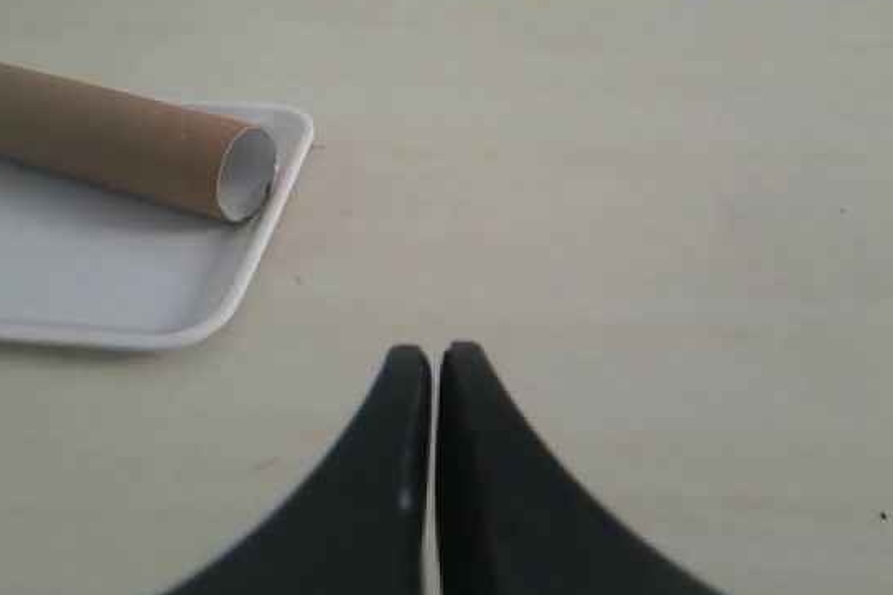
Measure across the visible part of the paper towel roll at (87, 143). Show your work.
Actual size: about 4.9 cm
Edge pixels: (79, 178), (101, 88)
Apparent size = sqrt((101 - 79)^2 + (178 - 88)^2) = 93 px
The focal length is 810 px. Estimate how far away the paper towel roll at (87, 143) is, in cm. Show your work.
Distance = focal length * actual size / apparent size = 810 * 4.9 / 93 = 42.7 cm
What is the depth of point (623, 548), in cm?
6.9
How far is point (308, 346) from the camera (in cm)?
35.7
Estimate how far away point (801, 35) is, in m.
0.609
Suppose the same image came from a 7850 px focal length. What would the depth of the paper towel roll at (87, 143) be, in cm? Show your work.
Distance = focal length * actual size / apparent size = 7850 * 4.9 / 93 = 413.6 cm
